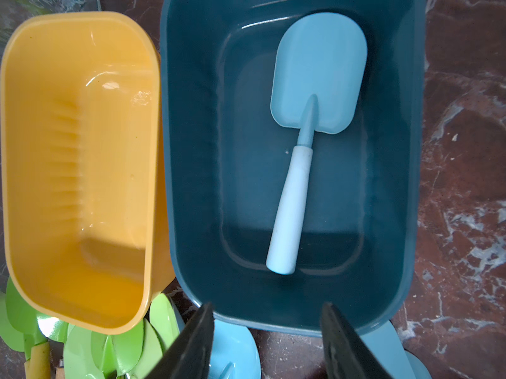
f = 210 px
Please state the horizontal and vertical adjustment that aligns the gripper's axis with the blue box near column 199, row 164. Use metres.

left by 0.062; up by 0.023

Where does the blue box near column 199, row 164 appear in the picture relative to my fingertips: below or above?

above

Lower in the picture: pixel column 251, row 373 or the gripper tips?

pixel column 251, row 373

